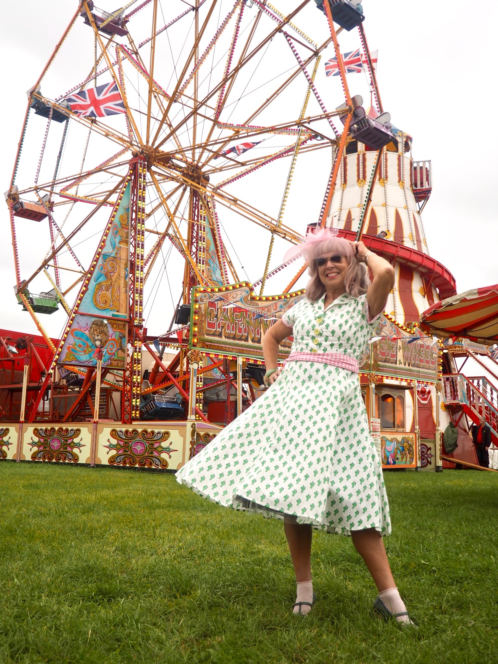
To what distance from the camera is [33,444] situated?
41.8ft

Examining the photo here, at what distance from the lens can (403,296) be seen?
2283 centimetres

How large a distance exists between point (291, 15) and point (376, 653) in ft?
44.5

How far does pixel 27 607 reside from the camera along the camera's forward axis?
7.66 feet

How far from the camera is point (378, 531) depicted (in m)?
2.31

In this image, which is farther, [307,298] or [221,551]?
[221,551]

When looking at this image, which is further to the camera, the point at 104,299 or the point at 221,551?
the point at 104,299

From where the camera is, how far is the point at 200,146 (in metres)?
14.2

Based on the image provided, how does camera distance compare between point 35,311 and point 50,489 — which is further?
point 35,311

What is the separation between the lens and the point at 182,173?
52.9 ft

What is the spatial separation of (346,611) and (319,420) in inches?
31.6

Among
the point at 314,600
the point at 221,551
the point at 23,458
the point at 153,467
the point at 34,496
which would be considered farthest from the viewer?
the point at 23,458

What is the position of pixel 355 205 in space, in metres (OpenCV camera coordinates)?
(4.41, -5.25, 24.33)

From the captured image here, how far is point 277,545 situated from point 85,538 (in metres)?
1.22

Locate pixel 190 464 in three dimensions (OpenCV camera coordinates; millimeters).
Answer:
(-242, 546, 2426)

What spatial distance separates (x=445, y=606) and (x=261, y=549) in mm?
1315

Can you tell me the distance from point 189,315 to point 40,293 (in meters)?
7.06

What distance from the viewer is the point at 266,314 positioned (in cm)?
1188

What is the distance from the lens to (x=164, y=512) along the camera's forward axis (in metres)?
4.96

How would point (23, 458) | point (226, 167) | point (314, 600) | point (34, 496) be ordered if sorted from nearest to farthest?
point (314, 600) → point (34, 496) → point (23, 458) → point (226, 167)

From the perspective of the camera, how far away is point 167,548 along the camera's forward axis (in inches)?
137

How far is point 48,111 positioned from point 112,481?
13.0 m

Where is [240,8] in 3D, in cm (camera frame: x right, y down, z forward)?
(-23, -867, 1575)
